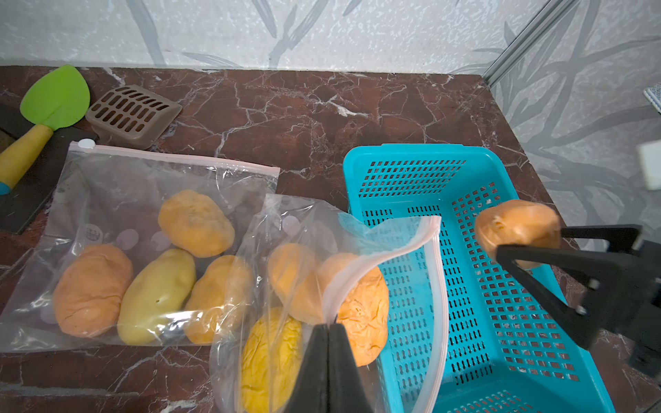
Seen from the camera, the green trowel seen at (55, 96) lies at a depth of 33.0 cm.
From where the picture was taken, the brown scoop seen at (132, 114) is about 33.9 cm away.
The green trowel seen at (55, 96) and the brown scoop seen at (132, 114) are 10.5 cm apart.
Of point (207, 396) and point (581, 28), the one in front from the camera's view is point (207, 396).
The Euclidean distance from point (241, 382) to point (357, 209) measures 19.4 cm.
In the comparison between point (591, 336) and point (357, 209), the closer to the camera is point (591, 336).
Between point (570, 44) and point (207, 396), the distance is 89.3 cm.
Seen from the camera, point (503, 42) lies further off than point (241, 382) by about 37.7 cm.
